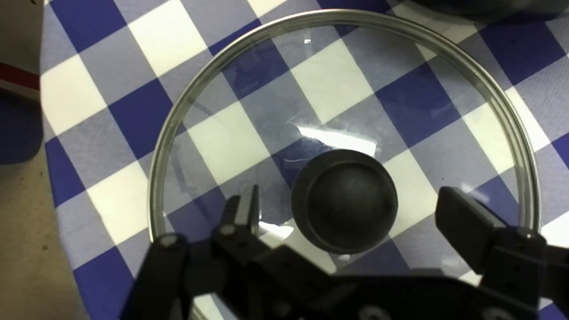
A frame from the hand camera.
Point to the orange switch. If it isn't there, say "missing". missing
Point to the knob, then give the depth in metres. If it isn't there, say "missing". x=345, y=202, 0.16 metres
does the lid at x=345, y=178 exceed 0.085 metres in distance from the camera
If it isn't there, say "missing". Yes
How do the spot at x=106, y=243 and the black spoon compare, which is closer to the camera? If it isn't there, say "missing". missing
